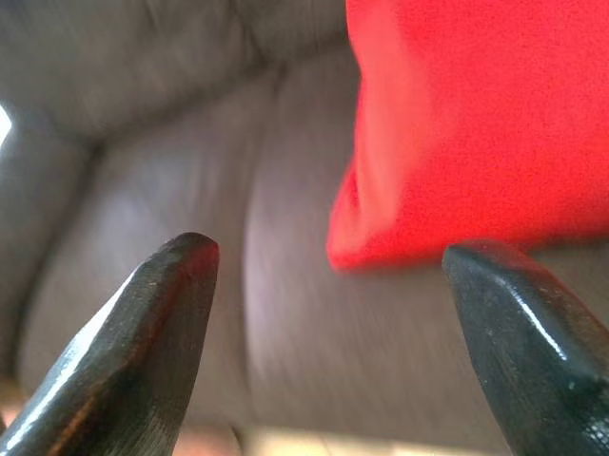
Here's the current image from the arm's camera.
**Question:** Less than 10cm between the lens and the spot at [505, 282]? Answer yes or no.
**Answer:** Yes.

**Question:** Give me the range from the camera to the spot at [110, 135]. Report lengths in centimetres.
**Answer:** About 81.3cm.

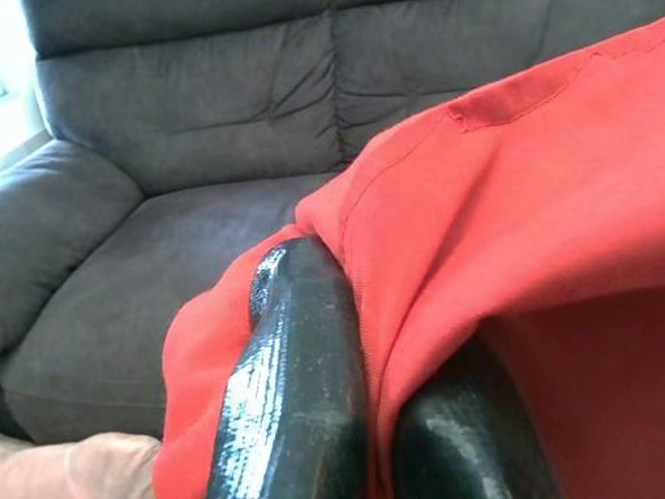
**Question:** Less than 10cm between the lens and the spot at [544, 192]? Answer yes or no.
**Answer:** Yes.

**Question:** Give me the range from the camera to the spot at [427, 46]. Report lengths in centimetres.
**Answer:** About 94.6cm.

